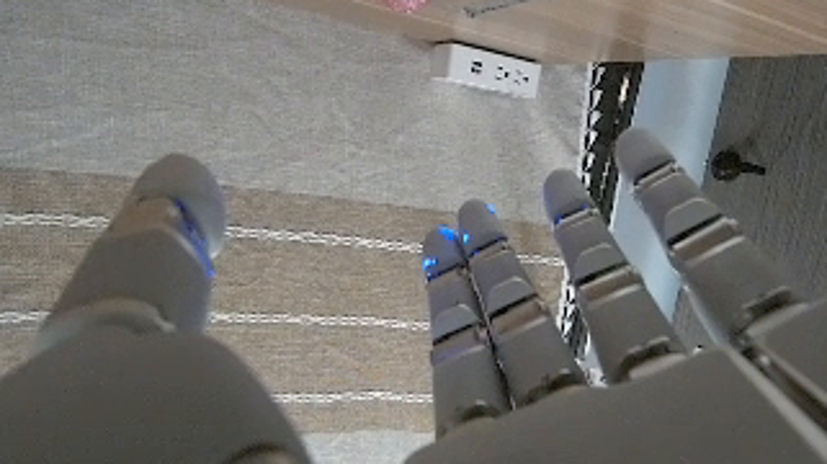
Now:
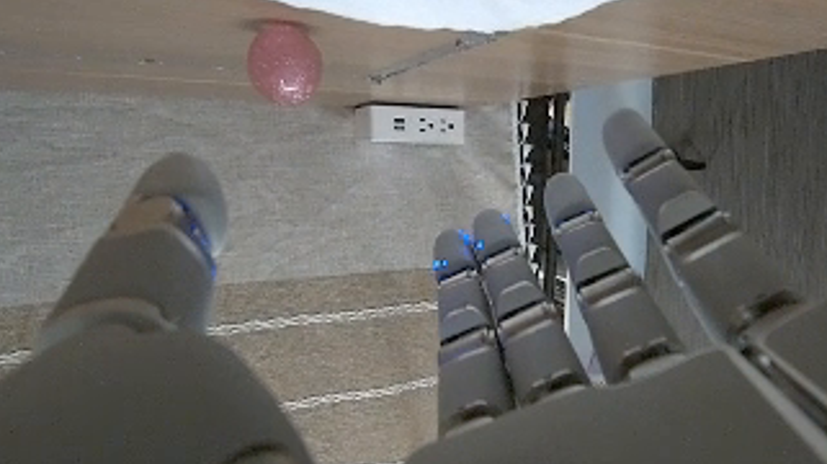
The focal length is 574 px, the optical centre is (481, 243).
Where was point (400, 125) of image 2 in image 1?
[477, 68]
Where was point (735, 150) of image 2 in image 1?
[799, 160]
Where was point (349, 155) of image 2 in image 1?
[421, 90]
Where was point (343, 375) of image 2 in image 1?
[384, 301]
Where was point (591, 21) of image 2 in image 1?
out of view
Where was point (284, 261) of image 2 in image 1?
[345, 181]
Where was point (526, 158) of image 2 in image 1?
[592, 125]
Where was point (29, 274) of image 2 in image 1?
[113, 146]
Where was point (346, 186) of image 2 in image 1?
[414, 120]
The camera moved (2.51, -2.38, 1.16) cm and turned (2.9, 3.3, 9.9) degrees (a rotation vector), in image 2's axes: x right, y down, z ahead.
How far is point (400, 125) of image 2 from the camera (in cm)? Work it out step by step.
Match in image 1: (477, 68)
Lens distortion: small, but non-square pixels can throw off triangulation
Estimated depth ≈ 76.9 cm
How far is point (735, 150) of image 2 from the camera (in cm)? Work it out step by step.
Match in image 1: (799, 160)
Lens distortion: small
Without the rotation = (799, 160) rotated by (-2.9, -3.3, -9.9) degrees = (739, 143)
Parallax in y = 143 − 150 = -7 px, too small to triangulate
Estimated depth ≈ 162.6 cm
